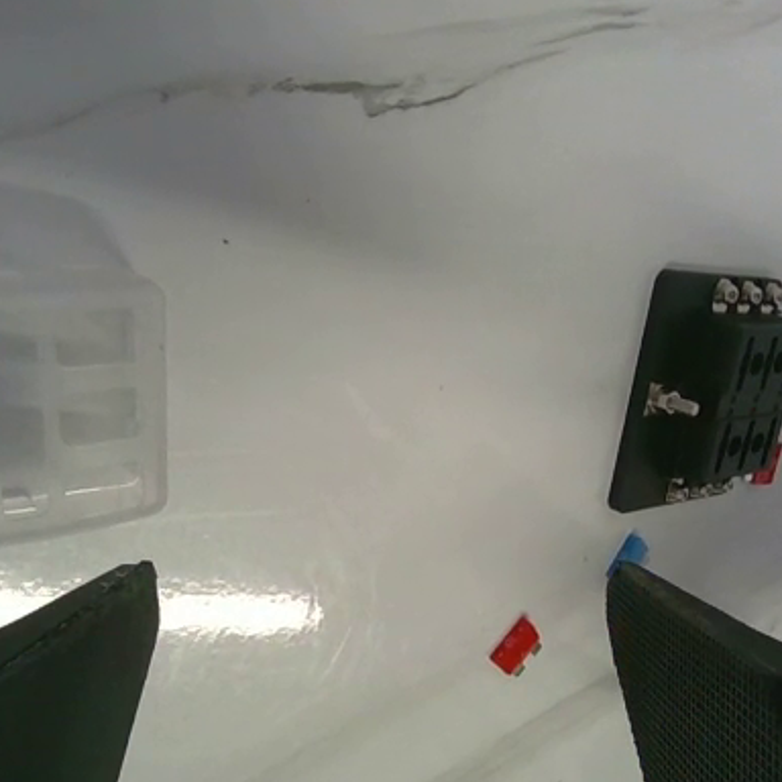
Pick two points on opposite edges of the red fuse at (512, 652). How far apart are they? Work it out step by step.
Real span ≈ 1.9 cm
Edge pixels: (500, 669), (534, 626)
Span in the image = sqrt((534 - 500)^2 + (669 - 626)^2) = 55 px
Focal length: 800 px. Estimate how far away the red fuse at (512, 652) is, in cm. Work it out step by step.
Depth = focal length * real span / span in the image = 800 * 1.9 / 55 = 27.6 cm
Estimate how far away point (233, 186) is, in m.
0.173
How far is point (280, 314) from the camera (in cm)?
18.9
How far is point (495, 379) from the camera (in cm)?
23.6
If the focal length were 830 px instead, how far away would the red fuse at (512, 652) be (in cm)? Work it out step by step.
Depth = focal length * real span / span in the image = 830 * 1.9 / 55 = 28.7 cm
